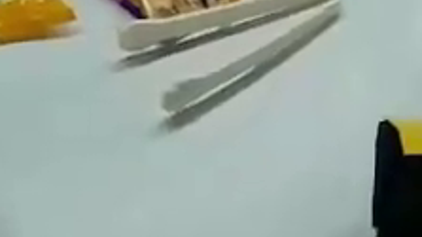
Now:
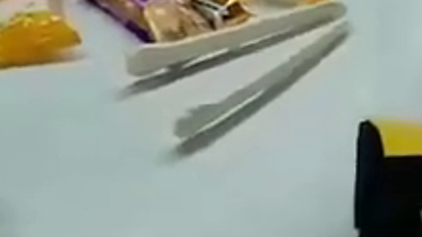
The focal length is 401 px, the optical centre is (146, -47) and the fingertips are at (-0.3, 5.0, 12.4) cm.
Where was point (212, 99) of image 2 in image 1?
[202, 74]
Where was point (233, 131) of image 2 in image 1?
[222, 106]
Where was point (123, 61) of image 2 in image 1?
[116, 36]
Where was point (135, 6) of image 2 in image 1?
out of view
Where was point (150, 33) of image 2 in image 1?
[143, 9]
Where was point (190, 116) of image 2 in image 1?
[179, 91]
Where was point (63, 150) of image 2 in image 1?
[55, 124]
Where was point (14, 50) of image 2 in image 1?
[11, 26]
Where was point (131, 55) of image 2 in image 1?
[123, 31]
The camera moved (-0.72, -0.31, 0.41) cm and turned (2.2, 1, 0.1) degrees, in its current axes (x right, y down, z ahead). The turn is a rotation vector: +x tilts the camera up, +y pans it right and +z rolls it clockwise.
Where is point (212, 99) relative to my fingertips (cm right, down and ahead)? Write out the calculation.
Same point in image 1: (202, 74)
Lens distortion: too large to triangulate
Depth ≈ 18.1 cm
Right of the camera ≈ 3.1 cm
Down from the camera ≈ 7.0 cm
Offset = (right, down, depth) - fingertips = (3.1, 7.0, 18.1) - (-0.3, 5.0, 12.4) = (3.4, 2.0, 5.7) cm
Is that point where the fingertips would close? no
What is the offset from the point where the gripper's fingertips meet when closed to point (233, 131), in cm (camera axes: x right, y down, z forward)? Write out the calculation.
Same point in image 1: (222, 106)
Lens distortion: too large to triangulate
Depth ≈ 16.4 cm
Right of the camera ≈ 3.9 cm
Down from the camera ≈ 8.0 cm
Offset = (right, down, depth) - fingertips = (3.9, 8.0, 16.4) - (-0.3, 5.0, 12.4) = (4.2, 3.0, 4.0) cm
Is that point where the fingertips would close? no
